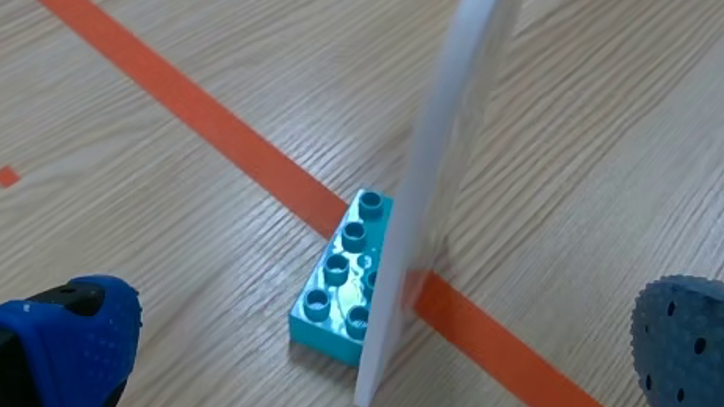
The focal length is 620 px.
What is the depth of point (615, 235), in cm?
26.8
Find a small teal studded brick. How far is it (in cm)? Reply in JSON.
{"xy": [328, 316], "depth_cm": 21.8}
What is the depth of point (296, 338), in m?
0.230
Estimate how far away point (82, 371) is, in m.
0.096
